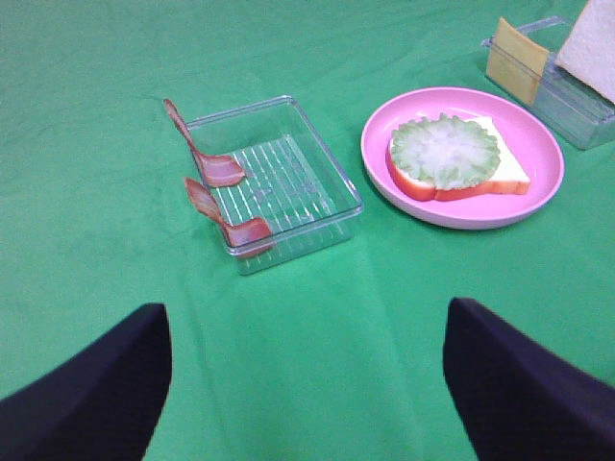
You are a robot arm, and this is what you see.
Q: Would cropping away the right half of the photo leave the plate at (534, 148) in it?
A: no
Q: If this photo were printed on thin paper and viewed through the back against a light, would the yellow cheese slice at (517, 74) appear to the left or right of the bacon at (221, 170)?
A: left
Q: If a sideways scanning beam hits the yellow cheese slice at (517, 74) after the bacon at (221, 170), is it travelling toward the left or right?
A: right
